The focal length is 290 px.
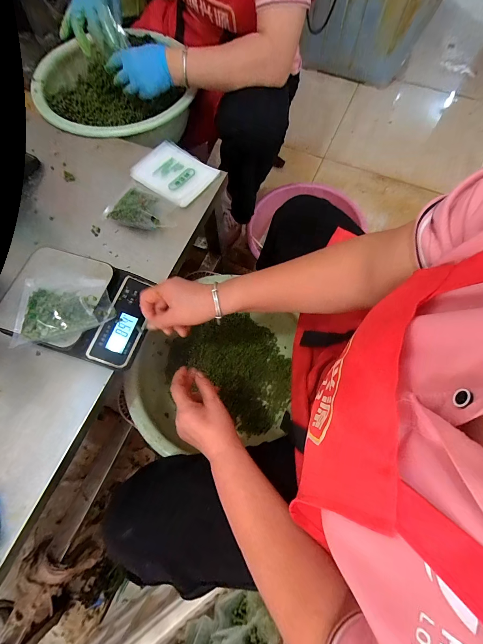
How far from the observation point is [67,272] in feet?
1.485

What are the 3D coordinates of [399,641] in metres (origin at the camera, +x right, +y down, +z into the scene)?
(0.080, 0.162, 0.147)

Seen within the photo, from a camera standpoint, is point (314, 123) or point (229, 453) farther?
point (314, 123)

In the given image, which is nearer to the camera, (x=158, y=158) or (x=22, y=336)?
(x=22, y=336)

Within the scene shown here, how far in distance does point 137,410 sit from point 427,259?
0.507m

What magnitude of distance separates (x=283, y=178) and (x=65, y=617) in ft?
5.149

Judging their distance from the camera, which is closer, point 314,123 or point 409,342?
point 409,342

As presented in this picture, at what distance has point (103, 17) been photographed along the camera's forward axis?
56.8 cm

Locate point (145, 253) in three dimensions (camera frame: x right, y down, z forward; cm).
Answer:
(-17.3, -12.4, 52.4)

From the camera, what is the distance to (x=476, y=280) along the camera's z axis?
0.605 ft

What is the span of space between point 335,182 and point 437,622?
1339 millimetres

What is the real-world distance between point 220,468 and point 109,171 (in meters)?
0.610

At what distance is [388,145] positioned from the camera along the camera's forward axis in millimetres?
1310

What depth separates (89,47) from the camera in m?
0.602

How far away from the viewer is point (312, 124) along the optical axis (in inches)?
50.09

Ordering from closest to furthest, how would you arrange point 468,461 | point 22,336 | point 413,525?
point 468,461, point 413,525, point 22,336

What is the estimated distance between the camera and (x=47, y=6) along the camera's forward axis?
1294mm

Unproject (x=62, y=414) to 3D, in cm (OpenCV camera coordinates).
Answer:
(-26.5, 13.6, 43.1)

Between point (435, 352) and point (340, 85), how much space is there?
1699 mm

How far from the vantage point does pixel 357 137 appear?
125.1 cm

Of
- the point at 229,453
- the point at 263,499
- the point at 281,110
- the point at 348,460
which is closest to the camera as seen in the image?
the point at 348,460

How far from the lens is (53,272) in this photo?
1.484ft

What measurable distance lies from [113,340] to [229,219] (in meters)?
0.691
